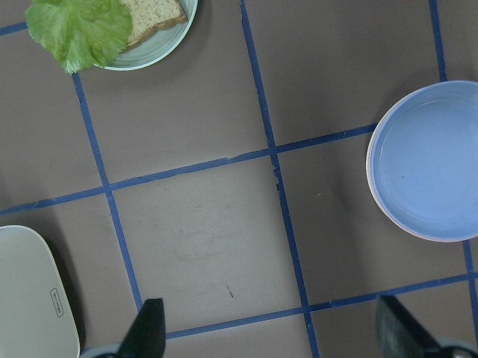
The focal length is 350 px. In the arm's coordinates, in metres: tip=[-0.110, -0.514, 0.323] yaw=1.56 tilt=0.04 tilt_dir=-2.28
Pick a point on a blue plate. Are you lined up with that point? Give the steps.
Blue plate: pixel (422, 154)
Going straight down, the gripper lands at: (258, 199)
Offset right in the image ~ 0.224 m
Offset up in the image ~ 0.058 m
Image right, in the arm's axes = (cos(yaw), sin(yaw)) = (cos(1.56), sin(1.56)) = (0.011, 1.000)
Image up, in the arm's axes = (-sin(yaw), cos(yaw)) = (-1.000, 0.011)
Move = offset right * image right + offset up * image up = 0.224 * (0.011, 1.000) + 0.058 * (-1.000, 0.011) = (-0.056, 0.225) m
New position = tip + move = (-0.110, -0.514) + (-0.056, 0.225) = (-0.166, -0.289) m
Length of the move = sqrt((-0.056)**2 + 0.225**2) = 0.232 m
Lined up (within 0.02 m)? 0.232 >= 0.02, so no
